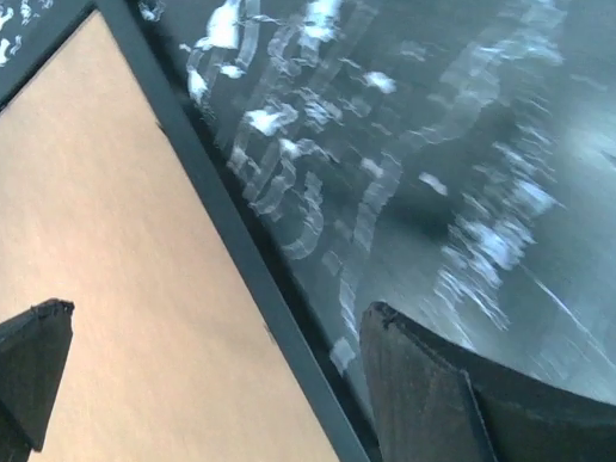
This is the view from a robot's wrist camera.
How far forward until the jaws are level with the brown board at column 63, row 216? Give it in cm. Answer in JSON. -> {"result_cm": 13.8}
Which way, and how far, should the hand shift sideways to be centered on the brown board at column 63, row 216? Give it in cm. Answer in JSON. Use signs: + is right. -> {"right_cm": -9.7}
